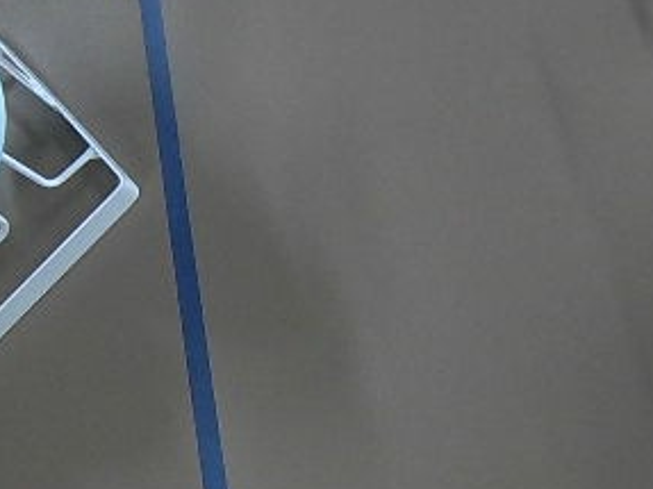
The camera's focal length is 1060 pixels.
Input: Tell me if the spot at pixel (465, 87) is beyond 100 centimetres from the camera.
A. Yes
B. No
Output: B
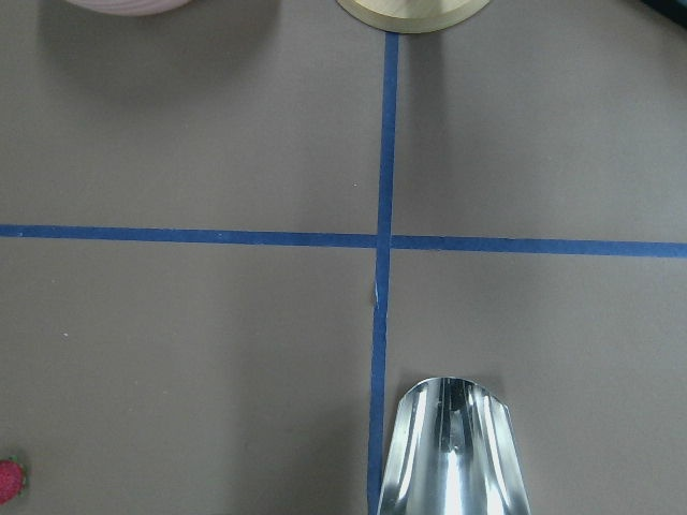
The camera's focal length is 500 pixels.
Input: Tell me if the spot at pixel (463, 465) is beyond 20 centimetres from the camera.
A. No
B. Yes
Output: B
